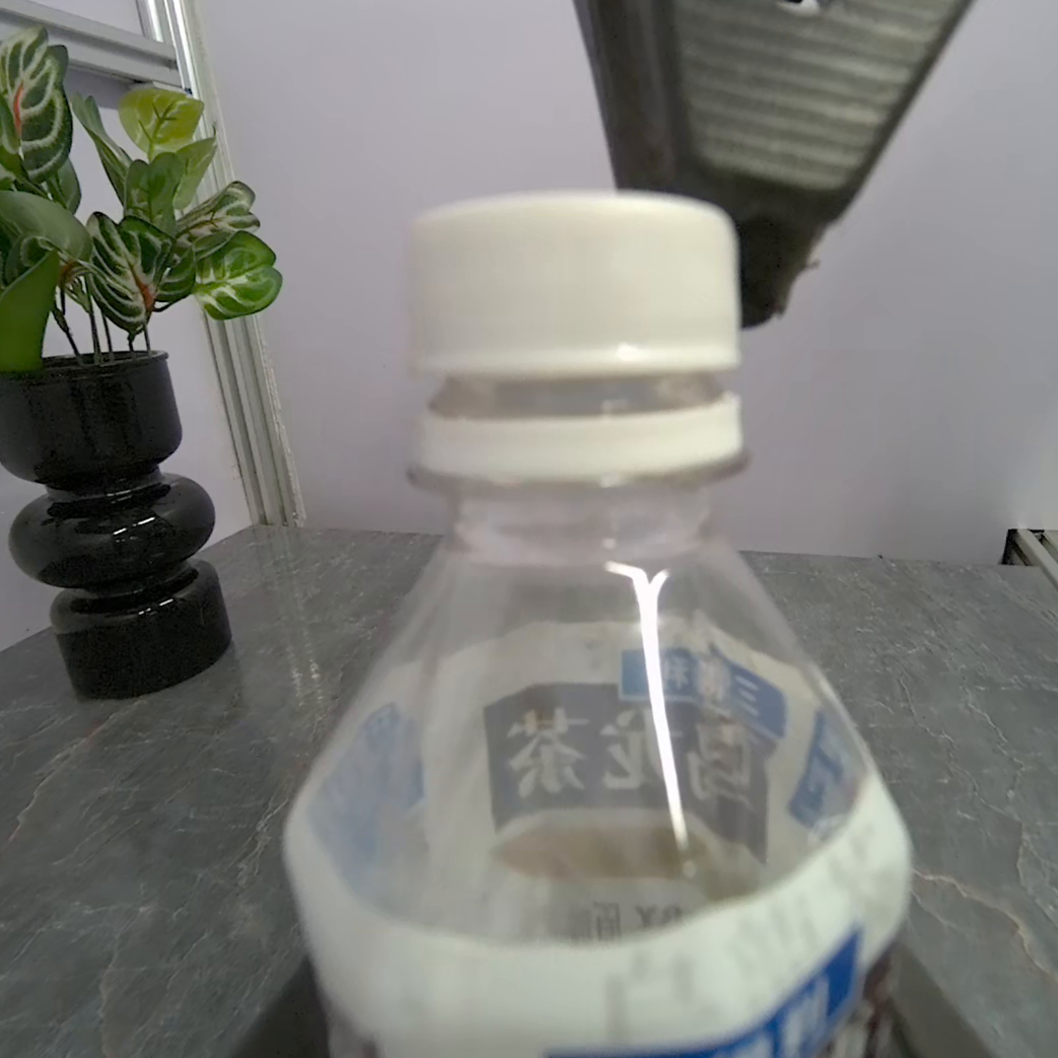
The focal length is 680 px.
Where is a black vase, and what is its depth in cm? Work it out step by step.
Location: (81, 423)
Endpoints: (75, 361), (147, 690)
Size in the image = sqrt((147 - 75)^2 + (690 - 361)^2) = 337 px
Real size ≈ 17.8 cm
Distance from the camera = focal length * real size / size in the image = 680 * 17.8 / 337 = 35.9 cm
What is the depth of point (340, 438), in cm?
69.3
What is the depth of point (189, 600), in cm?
41.6
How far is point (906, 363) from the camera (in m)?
0.552
